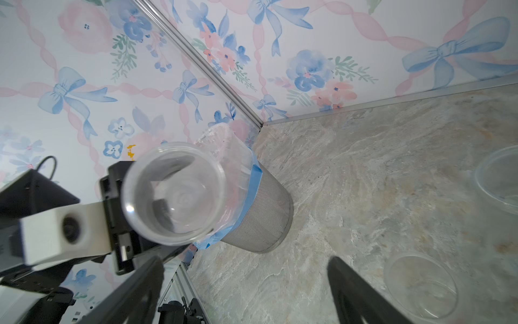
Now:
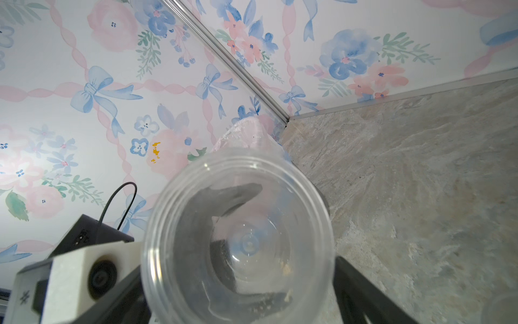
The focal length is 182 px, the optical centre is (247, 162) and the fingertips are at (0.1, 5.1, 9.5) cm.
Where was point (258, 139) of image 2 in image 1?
[227, 143]
